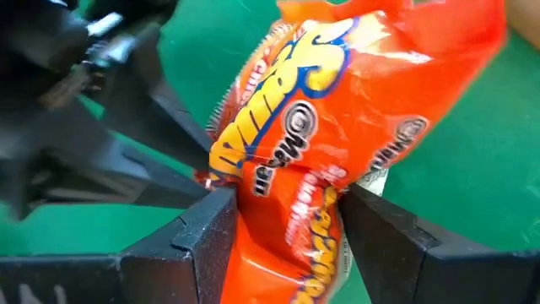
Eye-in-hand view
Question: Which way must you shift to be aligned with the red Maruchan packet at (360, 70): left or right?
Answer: Right, that's it.

